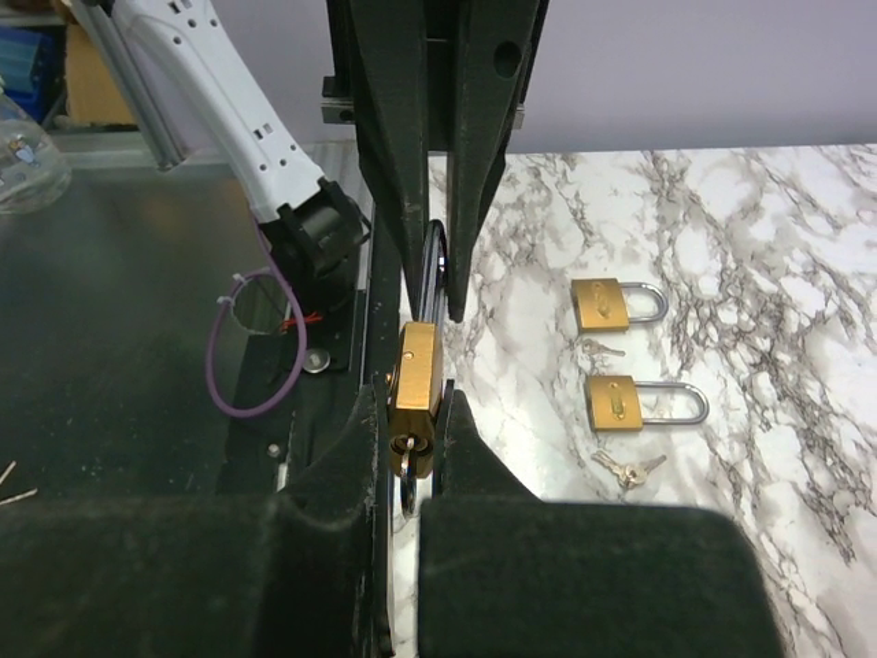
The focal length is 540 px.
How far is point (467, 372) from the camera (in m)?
0.552
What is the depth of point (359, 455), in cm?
9.7
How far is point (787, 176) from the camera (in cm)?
71.4
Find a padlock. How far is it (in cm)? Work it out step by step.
Position in the image: (598, 298)
Opposite edges: (576, 305), (668, 305)
Size in the image = 668 − 576 = 92 px
Physical size ≈ 10.5 cm
Distance = focal length × physical size ÷ size in the image = 540 × 10.5 ÷ 92 = 61.6 cm
